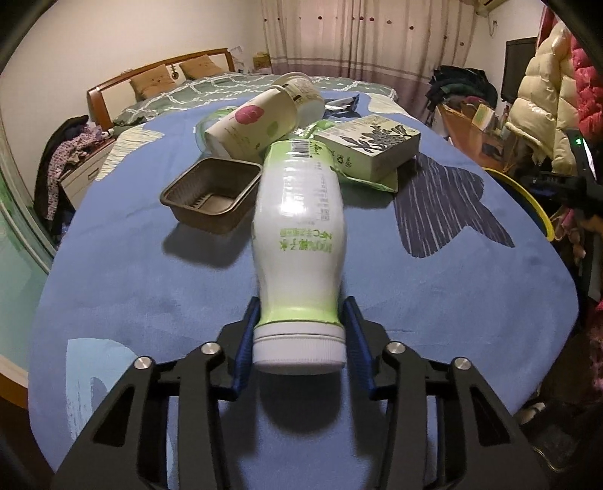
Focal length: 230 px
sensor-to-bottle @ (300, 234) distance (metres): 0.098
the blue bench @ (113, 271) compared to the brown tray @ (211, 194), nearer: blue bench
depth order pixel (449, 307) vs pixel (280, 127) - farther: pixel (280, 127)
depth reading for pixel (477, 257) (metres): 0.155
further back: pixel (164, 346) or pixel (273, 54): pixel (273, 54)
